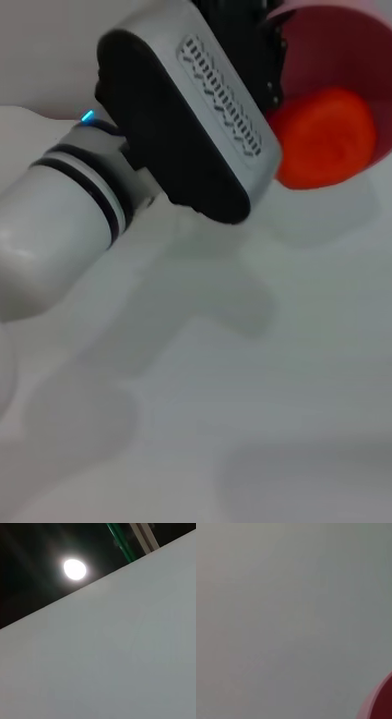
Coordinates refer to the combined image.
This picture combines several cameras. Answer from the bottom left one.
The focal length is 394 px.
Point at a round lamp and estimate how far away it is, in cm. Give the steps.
Location: (74, 567)
Edge pixels: (66, 576), (81, 561)
Size in the image = √((81 - 66)² + (576 - 561)²) = 21 px
Real size ≈ 20.3 cm
Distance = focal length · real size / size in the image = 394 · 20.3 / 21 = 380.9 cm
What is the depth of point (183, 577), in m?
1.03
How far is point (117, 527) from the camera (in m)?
2.98
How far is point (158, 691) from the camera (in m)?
0.76
